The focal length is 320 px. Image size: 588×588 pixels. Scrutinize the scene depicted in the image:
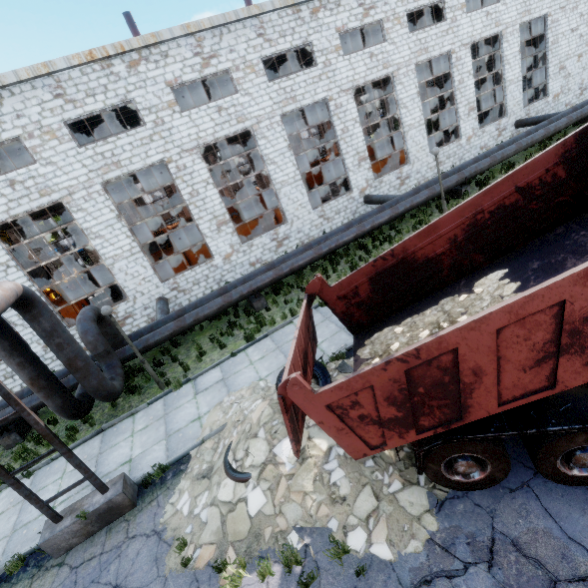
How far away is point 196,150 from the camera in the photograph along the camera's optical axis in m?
14.9

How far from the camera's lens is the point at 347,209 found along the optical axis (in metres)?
18.9

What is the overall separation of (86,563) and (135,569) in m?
1.33

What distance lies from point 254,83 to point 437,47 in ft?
38.4

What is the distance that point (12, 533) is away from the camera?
8174 millimetres

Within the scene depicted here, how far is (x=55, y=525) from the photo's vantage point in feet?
23.3

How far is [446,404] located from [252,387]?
6.33 m

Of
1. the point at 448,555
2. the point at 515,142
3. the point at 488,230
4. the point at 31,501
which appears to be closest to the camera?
the point at 448,555

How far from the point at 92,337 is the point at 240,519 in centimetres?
775

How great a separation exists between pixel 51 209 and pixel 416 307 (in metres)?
32.0

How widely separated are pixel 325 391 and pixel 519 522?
139 inches

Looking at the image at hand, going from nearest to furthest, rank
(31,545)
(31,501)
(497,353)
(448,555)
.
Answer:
1. (497,353)
2. (448,555)
3. (31,501)
4. (31,545)

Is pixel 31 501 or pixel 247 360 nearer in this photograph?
pixel 31 501

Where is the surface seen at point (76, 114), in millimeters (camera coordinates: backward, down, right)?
(-12873, -7272, -8768)

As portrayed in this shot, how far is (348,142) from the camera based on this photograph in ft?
58.2

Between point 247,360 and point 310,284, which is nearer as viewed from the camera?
point 310,284

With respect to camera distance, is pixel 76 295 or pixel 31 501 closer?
pixel 31 501

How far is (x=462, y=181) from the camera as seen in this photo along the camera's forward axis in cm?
1606

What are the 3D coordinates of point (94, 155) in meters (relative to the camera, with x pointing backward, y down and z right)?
(-13.50, -5.88, -8.41)

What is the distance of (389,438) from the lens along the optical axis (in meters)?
4.65

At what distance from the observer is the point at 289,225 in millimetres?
17789

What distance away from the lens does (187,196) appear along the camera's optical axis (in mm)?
15343

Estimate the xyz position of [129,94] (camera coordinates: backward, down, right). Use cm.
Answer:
(-1333, -841, -691)
